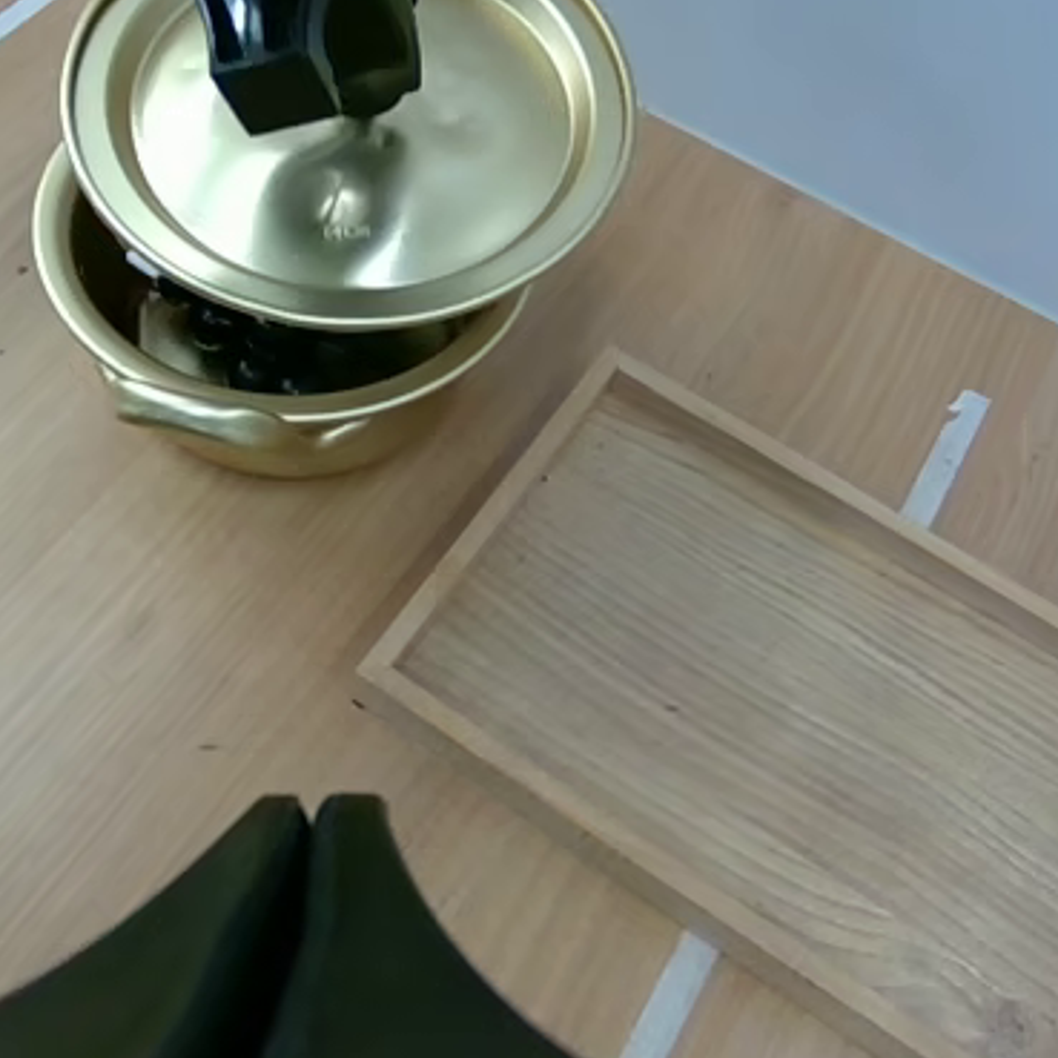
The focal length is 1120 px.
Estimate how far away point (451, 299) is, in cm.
31.0
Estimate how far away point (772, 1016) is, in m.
0.33
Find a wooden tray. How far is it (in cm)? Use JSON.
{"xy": [941, 812], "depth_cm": 35.7}
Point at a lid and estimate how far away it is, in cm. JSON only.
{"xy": [414, 213], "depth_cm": 32.1}
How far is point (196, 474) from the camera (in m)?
0.40
